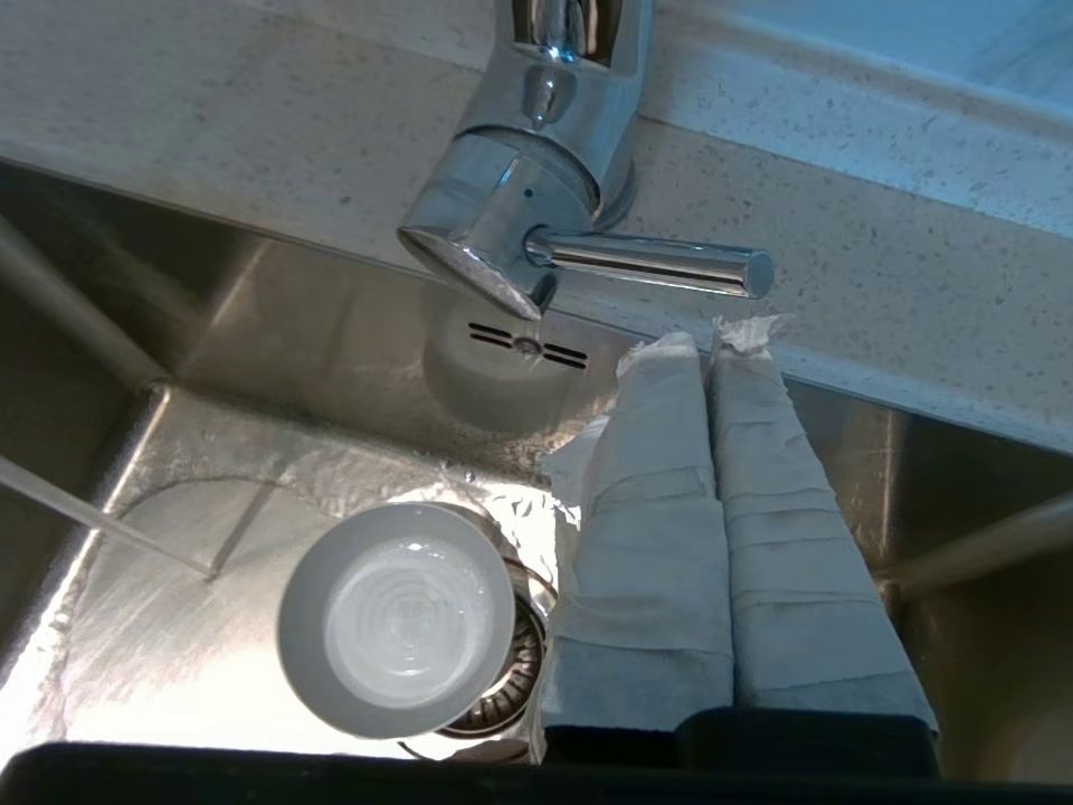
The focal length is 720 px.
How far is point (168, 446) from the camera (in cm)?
43.3
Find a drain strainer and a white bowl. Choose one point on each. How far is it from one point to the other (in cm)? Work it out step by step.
Drain strainer: at (495, 713), depth: about 39.6 cm
White bowl: at (396, 607), depth: about 40.8 cm
Offset across the image: about 8.1 cm
Depth offset = 40.8 - 39.6 = 1.2 cm
Straight-line distance = sqrt(offset across the image^2 + depth offset^2) = sqrt(8.1^2 + 1.2^2) = 8.2 cm
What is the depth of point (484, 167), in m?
0.192
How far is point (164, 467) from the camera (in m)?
0.429
